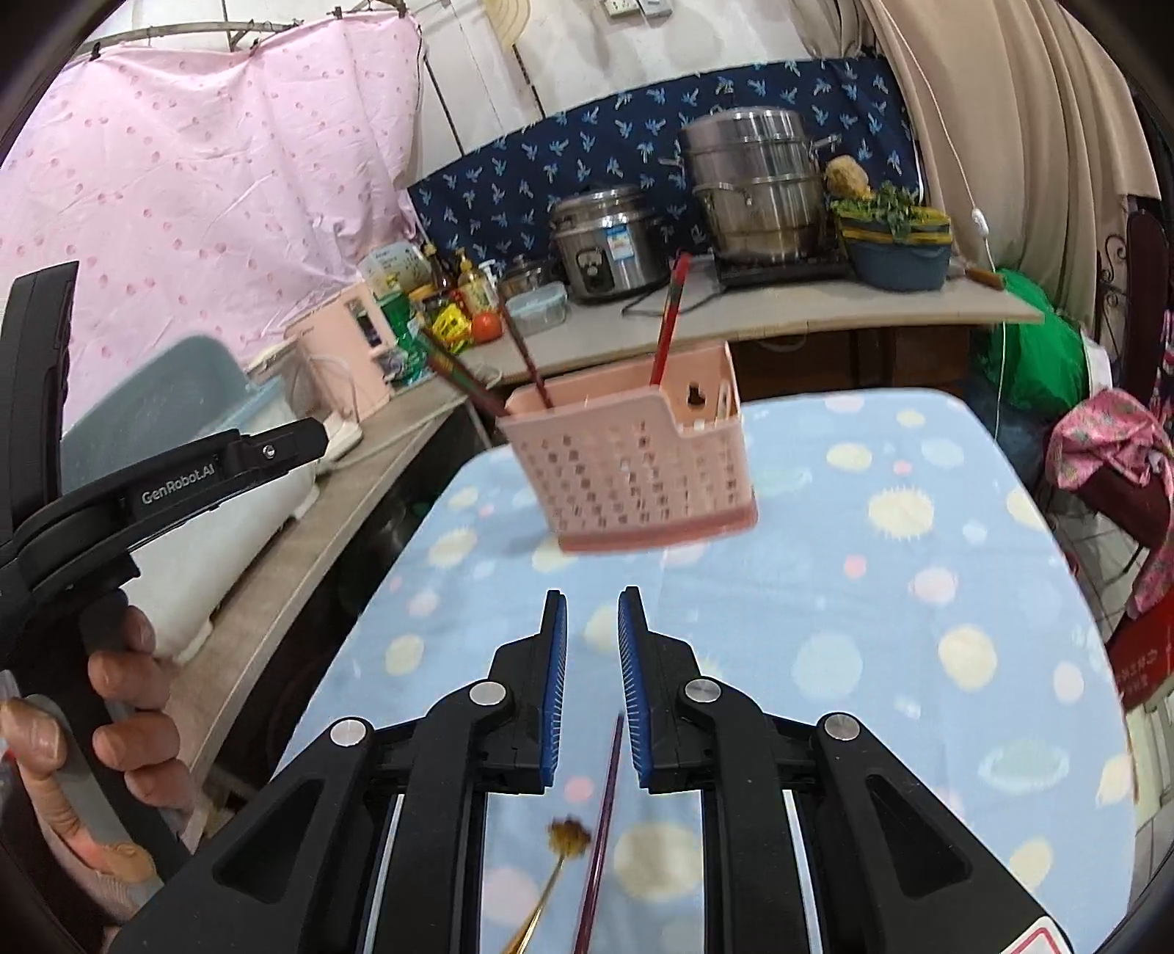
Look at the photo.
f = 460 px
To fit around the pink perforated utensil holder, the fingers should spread 18 cm.
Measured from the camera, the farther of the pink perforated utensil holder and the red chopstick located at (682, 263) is the pink perforated utensil holder.
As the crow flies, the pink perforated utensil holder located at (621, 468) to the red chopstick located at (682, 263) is 16 cm.
